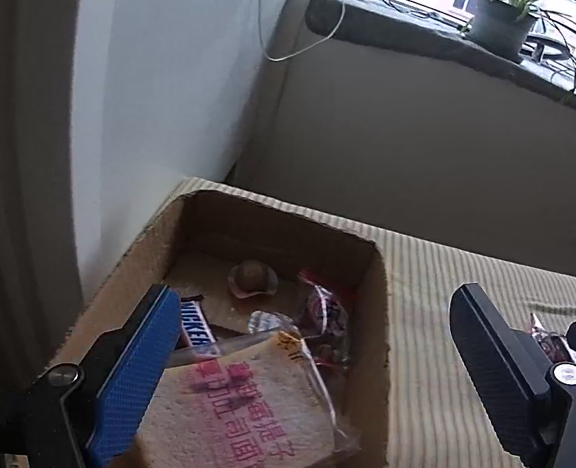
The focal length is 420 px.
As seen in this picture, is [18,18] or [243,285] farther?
[243,285]

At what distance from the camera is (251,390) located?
8.40 inches

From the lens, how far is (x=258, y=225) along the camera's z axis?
34.6 cm

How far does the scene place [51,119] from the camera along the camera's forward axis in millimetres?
185

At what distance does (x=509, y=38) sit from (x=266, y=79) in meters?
0.525

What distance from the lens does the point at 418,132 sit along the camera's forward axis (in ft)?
2.641

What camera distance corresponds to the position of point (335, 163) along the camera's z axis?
2.866 feet

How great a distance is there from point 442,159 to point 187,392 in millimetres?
760

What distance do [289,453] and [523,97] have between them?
80.5cm

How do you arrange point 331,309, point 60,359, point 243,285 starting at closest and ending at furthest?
point 60,359 < point 331,309 < point 243,285

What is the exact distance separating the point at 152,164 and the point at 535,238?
35.20 inches

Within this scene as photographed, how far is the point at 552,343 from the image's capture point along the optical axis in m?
0.354

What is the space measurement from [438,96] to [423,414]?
0.652 metres

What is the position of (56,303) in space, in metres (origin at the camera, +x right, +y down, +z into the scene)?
(-0.169, 0.055, 0.275)

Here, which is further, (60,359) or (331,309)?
(331,309)

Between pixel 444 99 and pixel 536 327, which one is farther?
pixel 444 99

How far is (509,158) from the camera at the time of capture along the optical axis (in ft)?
2.618

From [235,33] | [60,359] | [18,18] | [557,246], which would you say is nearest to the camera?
[18,18]

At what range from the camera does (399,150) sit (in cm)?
83.2

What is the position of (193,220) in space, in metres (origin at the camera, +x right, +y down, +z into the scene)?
(-0.079, -0.010, 0.349)

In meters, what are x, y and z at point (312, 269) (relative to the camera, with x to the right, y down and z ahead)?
(0.020, 0.030, 0.356)

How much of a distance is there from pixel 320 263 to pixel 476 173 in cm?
62.3

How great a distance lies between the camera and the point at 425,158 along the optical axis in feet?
2.725
